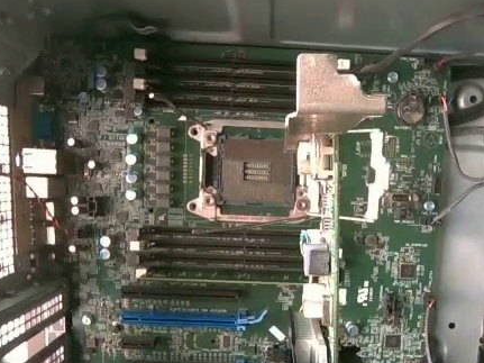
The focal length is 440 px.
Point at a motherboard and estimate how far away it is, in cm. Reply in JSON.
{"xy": [233, 239], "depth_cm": 34.0}
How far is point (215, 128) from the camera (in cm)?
33.0
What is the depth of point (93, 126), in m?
0.327
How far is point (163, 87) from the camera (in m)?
0.325
